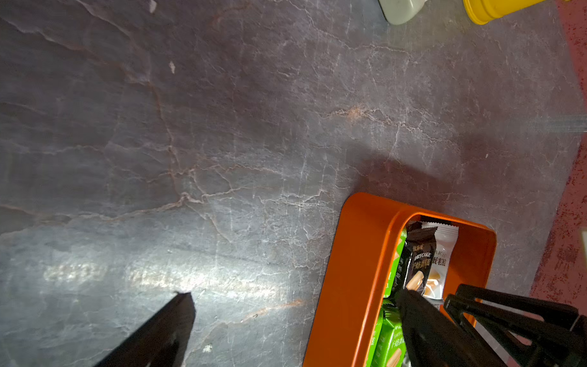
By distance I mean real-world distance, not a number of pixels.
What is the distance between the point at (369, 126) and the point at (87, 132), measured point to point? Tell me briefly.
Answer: roughly 20 centimetres
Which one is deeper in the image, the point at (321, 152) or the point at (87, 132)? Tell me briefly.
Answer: Looks like the point at (321, 152).
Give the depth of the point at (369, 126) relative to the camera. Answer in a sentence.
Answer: That's 20 centimetres.
